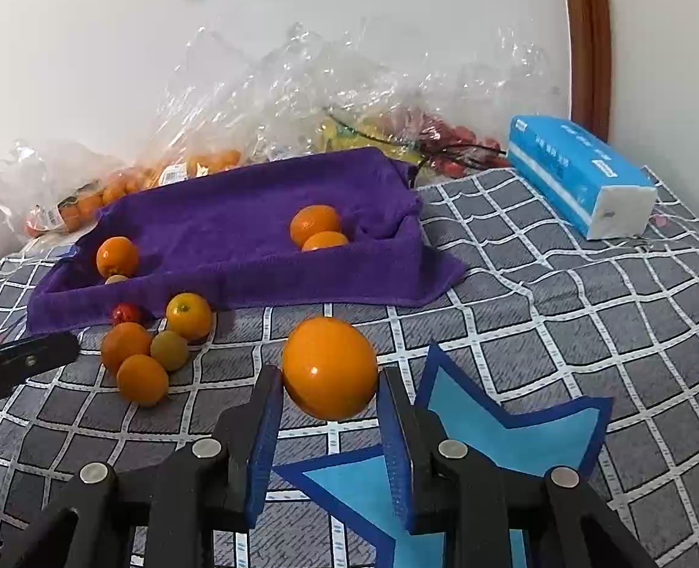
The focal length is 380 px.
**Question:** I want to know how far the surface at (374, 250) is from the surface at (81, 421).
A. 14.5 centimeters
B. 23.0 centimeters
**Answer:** B. 23.0 centimeters

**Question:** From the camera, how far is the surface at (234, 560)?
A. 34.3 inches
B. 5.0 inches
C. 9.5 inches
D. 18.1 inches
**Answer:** B. 5.0 inches

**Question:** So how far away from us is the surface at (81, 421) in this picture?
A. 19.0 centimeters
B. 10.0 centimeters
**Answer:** A. 19.0 centimeters

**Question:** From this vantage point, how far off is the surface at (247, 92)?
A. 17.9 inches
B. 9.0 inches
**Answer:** A. 17.9 inches

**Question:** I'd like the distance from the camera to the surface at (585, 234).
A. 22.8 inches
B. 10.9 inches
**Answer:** B. 10.9 inches

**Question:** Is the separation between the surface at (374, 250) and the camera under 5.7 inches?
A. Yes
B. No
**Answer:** B. No

